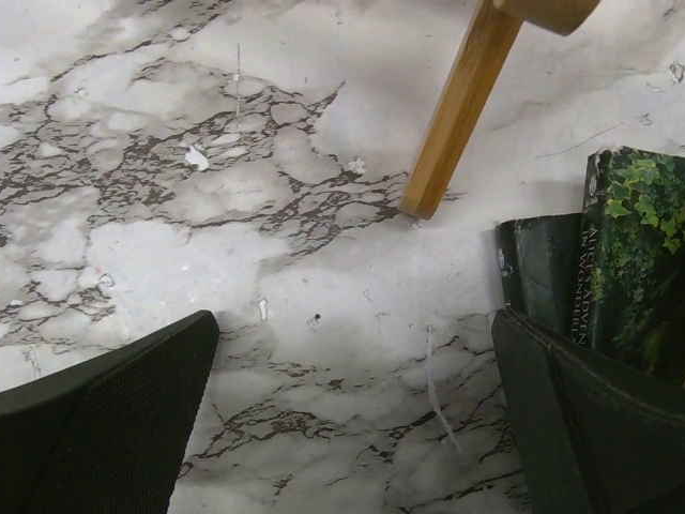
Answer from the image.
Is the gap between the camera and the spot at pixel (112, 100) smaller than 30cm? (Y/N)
Y.
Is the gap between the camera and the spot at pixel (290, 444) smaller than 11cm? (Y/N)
N.
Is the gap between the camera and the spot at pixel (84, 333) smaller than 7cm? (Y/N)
N.
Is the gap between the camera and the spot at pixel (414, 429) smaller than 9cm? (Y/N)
N.
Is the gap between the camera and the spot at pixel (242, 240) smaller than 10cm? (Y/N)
N.
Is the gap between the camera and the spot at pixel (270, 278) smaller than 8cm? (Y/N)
N.
